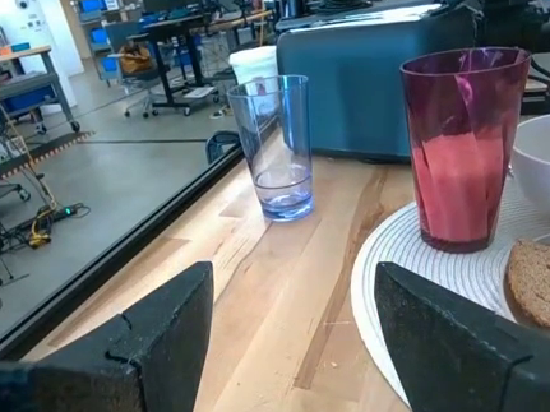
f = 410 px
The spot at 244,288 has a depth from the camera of 37.0 centimetres.
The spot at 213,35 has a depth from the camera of 461.1 centimetres.
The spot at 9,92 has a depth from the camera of 389.9 centimetres.
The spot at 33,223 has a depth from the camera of 252.3 centimetres.
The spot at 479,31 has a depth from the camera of 58.9 centimetres.
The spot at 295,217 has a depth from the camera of 46.7 centimetres.
